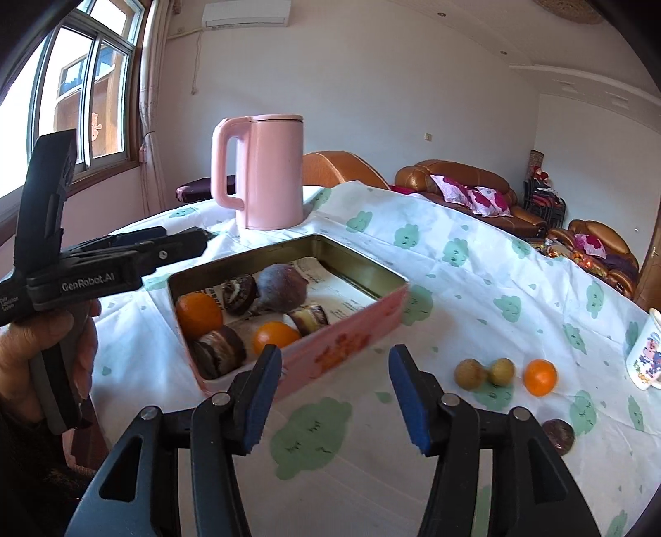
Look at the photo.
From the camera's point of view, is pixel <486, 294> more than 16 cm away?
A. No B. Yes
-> B. Yes
